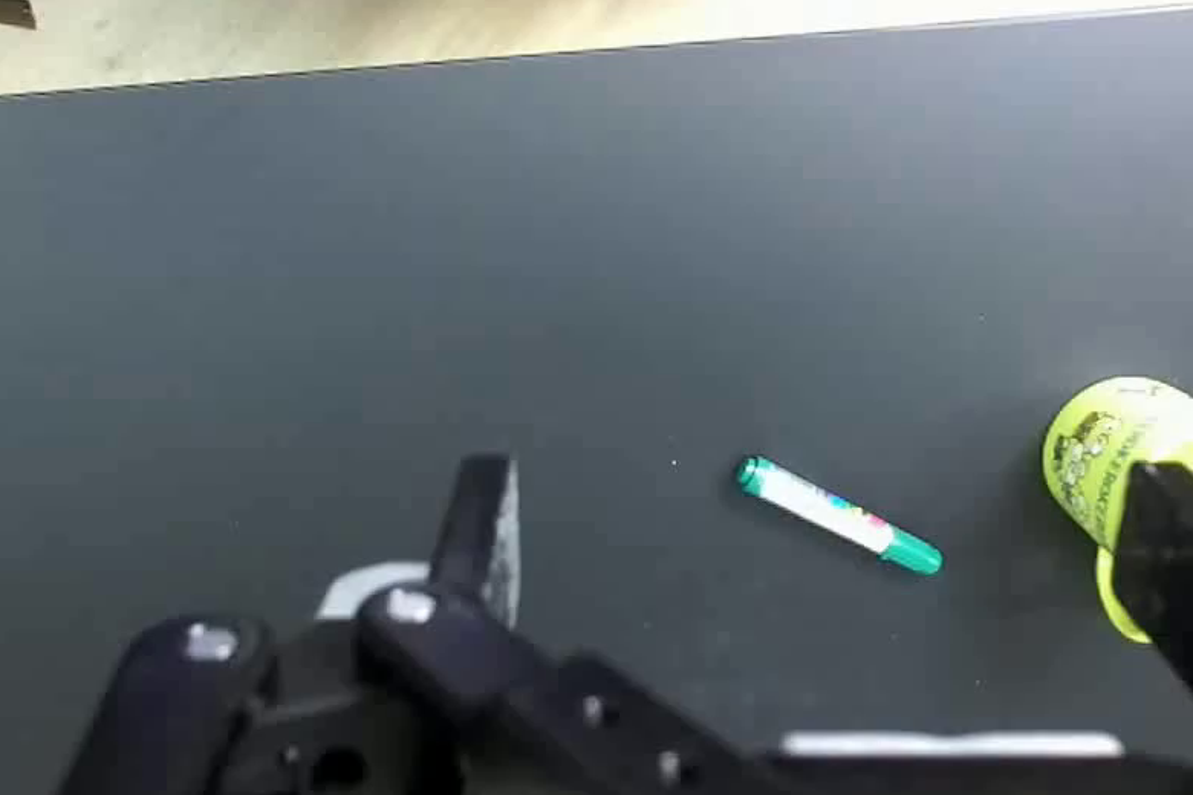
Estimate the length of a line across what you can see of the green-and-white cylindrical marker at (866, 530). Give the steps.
Actual size ≈ 12.4 cm
Edge pixels: (739, 467), (940, 568)
Apparent size = √((940 − 739)² + (568 − 467)²) = 225 px
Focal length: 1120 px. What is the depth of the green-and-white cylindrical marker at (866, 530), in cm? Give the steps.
Distance from the camera = focal length × actual size ÷ apparent size = 1120 × 12.4 ÷ 225 = 61.7 cm
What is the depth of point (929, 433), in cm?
59.8
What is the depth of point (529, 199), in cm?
56.7
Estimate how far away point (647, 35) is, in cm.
134.2
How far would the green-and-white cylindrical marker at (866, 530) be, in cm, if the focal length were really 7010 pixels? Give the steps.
Distance from the camera = focal length × actual size ÷ apparent size = 7010 × 12.4 ÷ 225 = 386.3 cm
